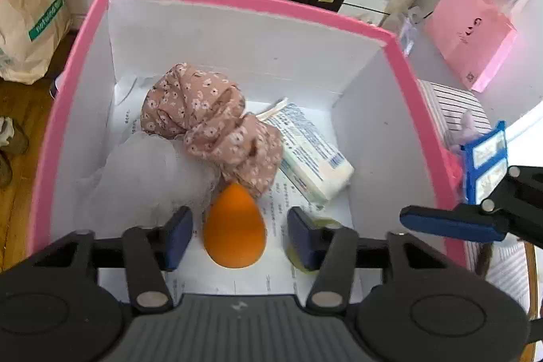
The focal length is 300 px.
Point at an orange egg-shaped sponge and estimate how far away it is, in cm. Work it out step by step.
Pixel: (234, 231)
Edge pixels: (202, 236), (263, 217)
Size in pixels = sqrt((263 - 202)^2 + (236 - 217)^2) = 64 px
Physical size: about 3.9 cm
Depth = focal length * physical size / size in pixels = 300 * 3.9 / 64 = 18.3 cm
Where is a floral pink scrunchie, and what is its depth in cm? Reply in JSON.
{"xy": [211, 125], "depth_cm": 17.3}
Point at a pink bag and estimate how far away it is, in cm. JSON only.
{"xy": [471, 32], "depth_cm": 66.8}
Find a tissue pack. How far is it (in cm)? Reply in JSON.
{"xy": [310, 153], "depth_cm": 22.5}
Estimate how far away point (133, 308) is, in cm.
5.5
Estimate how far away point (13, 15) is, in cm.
56.3
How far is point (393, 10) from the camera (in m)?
1.02
